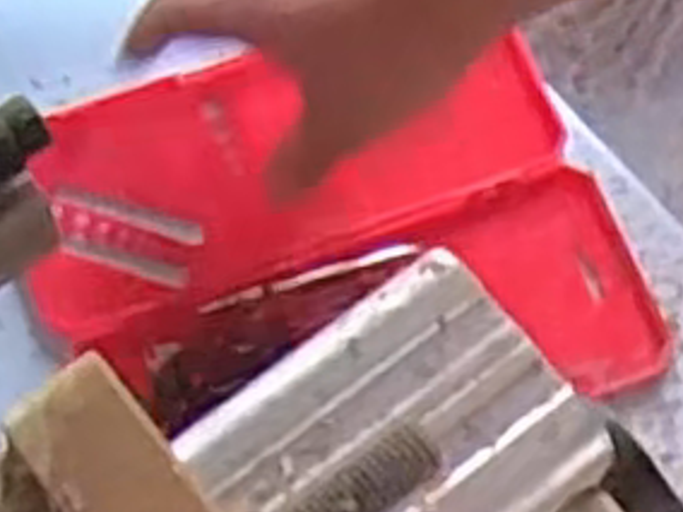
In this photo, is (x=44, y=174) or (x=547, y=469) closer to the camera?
(x=547, y=469)

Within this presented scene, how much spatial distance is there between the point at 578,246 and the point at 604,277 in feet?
0.06

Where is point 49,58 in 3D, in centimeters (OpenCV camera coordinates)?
(-12.7, -8.6, 71.8)

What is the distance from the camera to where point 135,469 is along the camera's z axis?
6.78 inches

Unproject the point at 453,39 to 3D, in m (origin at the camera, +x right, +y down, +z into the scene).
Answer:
(0.037, -0.073, 0.561)

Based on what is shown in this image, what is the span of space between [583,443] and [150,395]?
1.526 ft

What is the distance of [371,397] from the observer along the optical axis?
0.705 ft

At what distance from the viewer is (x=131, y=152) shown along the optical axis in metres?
0.71

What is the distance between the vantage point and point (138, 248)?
69.8cm

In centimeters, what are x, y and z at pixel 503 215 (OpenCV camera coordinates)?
(6.8, -1.7, 70.3)

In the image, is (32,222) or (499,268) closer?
(32,222)

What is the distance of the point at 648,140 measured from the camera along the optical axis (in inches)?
51.98

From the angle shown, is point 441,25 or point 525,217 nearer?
point 441,25

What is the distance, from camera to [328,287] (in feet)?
2.25

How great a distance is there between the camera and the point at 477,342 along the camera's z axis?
0.22 metres

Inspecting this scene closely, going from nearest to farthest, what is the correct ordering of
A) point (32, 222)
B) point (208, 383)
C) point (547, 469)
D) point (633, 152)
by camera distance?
point (547, 469) → point (32, 222) → point (208, 383) → point (633, 152)

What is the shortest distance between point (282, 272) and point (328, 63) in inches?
5.11

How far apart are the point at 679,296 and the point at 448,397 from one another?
50.4 centimetres

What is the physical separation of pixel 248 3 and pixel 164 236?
13.7 centimetres

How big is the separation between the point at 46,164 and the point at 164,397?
11.6cm

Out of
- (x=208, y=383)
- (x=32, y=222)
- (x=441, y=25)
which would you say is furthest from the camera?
(x=208, y=383)

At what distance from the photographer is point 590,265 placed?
70.1 cm

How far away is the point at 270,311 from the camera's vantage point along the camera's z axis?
0.68 m
